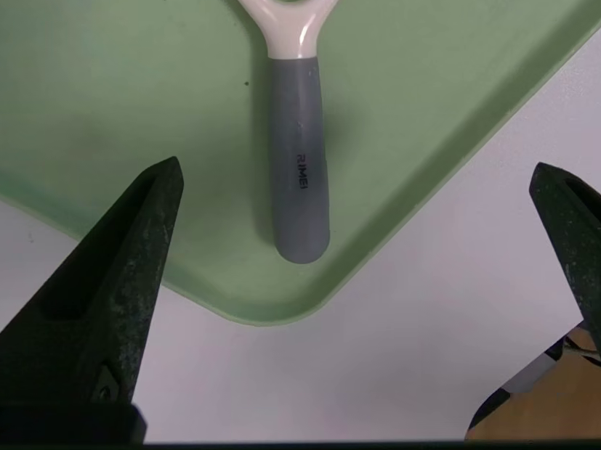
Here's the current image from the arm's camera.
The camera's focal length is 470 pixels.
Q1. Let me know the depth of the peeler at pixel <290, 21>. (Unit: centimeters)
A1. 15.4

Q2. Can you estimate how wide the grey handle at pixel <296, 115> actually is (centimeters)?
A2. 2.0

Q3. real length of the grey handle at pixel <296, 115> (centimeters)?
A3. 8.0

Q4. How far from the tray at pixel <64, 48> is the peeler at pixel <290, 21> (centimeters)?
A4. 8.0

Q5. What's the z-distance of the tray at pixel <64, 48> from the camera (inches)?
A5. 6.4

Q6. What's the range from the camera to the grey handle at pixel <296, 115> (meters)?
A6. 0.164

